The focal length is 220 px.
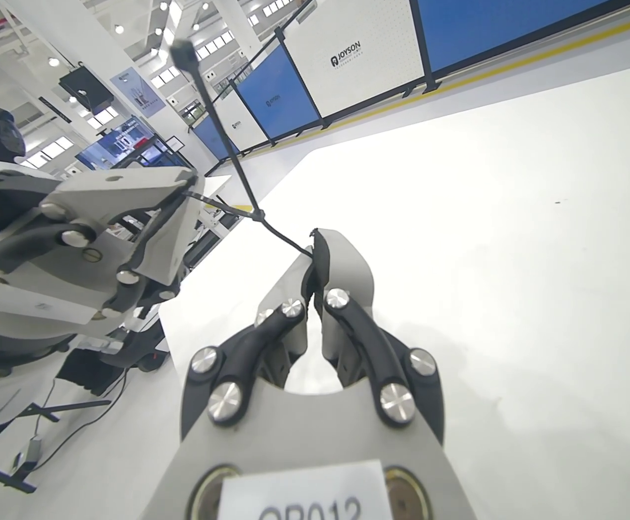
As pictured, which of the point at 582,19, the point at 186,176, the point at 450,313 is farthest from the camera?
the point at 582,19

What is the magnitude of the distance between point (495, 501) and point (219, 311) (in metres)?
0.358

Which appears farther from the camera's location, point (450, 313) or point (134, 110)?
point (134, 110)

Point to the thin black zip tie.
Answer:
[256, 215]

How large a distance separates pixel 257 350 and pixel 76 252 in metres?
0.119

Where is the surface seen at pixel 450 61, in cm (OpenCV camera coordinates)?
(99.8, -145.8, 144.2)

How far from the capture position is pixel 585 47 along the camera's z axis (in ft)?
3.240

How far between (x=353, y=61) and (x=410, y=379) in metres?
2.594

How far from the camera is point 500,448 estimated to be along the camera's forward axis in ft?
0.419

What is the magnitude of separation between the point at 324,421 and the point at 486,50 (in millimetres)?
2188

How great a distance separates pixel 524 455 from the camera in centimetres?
12.1

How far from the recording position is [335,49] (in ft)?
6.103

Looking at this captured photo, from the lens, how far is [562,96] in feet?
0.779

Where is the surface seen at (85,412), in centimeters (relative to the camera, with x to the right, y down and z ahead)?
(-146.6, 97.4, 162.1)

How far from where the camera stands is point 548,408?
124mm

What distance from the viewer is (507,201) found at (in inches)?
8.10

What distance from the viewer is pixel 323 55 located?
1956 mm

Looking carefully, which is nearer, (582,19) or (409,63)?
(582,19)
